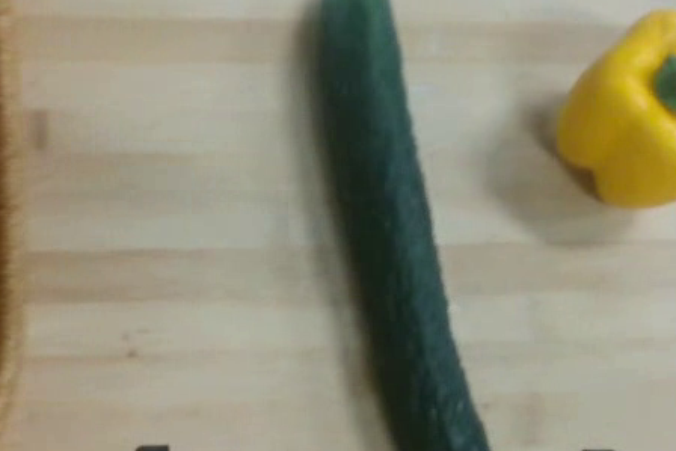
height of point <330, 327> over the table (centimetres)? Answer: 0.0
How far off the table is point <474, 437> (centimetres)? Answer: 2.8
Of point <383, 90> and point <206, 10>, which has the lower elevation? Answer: point <206, 10>
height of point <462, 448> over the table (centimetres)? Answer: 2.9
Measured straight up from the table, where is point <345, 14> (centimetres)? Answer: 3.6
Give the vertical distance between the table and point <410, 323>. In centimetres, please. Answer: 3.4
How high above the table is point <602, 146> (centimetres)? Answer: 3.7
